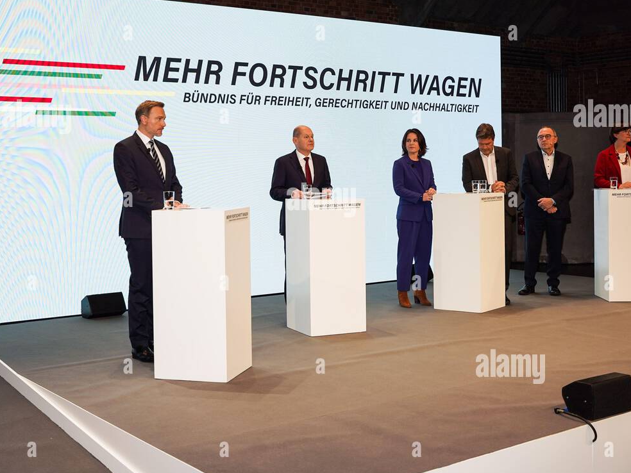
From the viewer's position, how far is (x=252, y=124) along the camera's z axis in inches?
281

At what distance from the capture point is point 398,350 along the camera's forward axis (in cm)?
471

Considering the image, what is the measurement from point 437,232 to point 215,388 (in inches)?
104

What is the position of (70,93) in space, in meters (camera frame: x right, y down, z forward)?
(-1.95, -1.15, 6.23)

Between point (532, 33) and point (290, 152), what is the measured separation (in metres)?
5.91

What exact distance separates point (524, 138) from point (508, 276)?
12.9 ft

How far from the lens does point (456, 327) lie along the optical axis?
539 centimetres

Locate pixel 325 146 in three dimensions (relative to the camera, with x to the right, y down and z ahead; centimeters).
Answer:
(10, -87, 754)

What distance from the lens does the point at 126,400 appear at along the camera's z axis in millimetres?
3791

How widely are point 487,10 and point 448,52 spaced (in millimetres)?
2866

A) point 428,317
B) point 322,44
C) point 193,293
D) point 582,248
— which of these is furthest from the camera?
point 582,248

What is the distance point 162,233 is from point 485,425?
195cm

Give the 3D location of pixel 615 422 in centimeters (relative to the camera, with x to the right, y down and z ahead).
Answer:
(122, 76, 317)

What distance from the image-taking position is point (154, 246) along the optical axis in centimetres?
418

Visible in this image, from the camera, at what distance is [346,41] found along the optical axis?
25.1 ft

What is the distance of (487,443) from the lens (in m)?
3.01

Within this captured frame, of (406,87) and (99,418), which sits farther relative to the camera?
(406,87)

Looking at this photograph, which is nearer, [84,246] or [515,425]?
[515,425]

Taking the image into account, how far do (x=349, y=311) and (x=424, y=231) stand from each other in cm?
131

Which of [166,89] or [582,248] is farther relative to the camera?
[582,248]

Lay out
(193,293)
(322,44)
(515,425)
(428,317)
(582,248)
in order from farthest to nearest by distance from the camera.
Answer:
(582,248) → (322,44) → (428,317) → (193,293) → (515,425)

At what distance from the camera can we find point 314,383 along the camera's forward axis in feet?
13.2

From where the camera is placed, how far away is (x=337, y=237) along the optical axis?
17.1 feet
